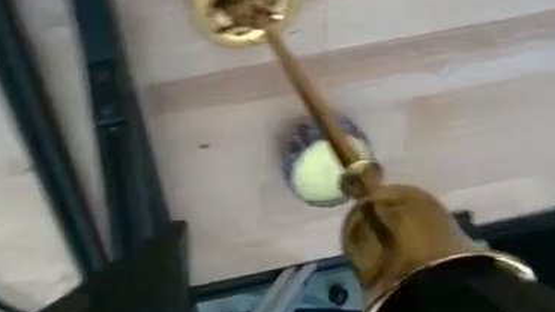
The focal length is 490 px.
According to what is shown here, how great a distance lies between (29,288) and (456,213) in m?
0.361

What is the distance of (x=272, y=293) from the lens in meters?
0.402

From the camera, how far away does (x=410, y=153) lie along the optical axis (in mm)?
390

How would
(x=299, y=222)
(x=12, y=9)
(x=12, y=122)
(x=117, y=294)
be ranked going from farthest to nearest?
(x=299, y=222), (x=12, y=122), (x=12, y=9), (x=117, y=294)

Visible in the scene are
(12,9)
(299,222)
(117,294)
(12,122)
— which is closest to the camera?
(117,294)

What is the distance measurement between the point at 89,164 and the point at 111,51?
0.326 ft

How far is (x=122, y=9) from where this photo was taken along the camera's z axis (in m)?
0.281

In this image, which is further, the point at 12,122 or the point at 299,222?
the point at 299,222

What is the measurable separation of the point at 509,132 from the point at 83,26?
1.074 ft

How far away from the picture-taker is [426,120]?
0.376 metres

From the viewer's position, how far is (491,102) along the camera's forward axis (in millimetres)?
380

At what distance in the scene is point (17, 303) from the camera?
1.232 feet

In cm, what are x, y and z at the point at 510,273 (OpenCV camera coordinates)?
(3.6, 1.8, 7.9)

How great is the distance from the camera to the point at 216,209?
378mm

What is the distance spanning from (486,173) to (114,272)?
39.6cm

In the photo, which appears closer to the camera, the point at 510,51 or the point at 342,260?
the point at 510,51

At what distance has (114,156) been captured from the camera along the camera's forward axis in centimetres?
24.3

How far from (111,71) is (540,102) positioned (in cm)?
32.2

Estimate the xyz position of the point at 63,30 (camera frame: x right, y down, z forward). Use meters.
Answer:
(-0.127, -0.075, 0.278)

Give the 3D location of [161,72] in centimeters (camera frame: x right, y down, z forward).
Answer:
(-7.5, -5.4, 30.8)

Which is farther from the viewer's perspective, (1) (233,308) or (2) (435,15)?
(1) (233,308)

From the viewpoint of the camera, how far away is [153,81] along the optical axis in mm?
309
